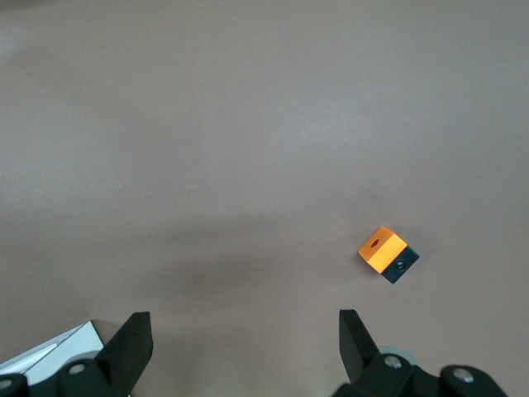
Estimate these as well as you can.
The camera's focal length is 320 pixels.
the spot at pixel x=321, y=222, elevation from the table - 0 mm
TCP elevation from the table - 486 mm
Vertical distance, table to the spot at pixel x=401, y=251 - 74 mm
